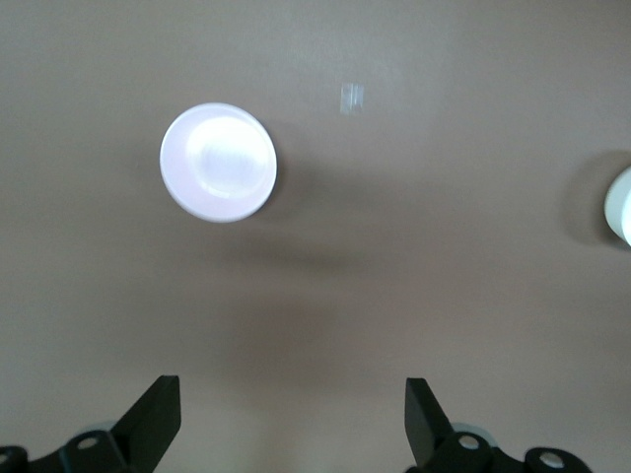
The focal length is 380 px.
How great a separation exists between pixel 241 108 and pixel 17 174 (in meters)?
0.269

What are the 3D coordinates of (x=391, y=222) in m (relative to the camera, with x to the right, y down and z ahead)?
(0.089, -0.022, 0.463)

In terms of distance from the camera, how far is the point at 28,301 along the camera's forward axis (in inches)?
19.15

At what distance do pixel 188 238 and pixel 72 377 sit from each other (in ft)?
0.898

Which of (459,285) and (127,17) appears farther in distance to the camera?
(459,285)

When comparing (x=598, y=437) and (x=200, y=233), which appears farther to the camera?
(x=598, y=437)

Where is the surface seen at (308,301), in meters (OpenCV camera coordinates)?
(-0.014, 0.078, 0.496)

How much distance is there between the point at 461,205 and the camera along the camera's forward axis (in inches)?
18.04

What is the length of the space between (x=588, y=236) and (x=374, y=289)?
276mm

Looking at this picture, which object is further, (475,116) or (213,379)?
(213,379)

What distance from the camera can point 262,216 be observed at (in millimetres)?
458

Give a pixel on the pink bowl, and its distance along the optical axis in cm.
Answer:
(218,163), 43.2 cm

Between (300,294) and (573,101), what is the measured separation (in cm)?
38.7

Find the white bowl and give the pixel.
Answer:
(621, 205)

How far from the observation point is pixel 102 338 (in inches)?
19.98

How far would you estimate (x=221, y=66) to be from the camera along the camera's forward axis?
0.402 metres

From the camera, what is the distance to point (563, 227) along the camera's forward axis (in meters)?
0.470

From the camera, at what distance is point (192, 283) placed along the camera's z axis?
0.484 metres

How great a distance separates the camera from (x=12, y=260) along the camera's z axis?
0.468 meters
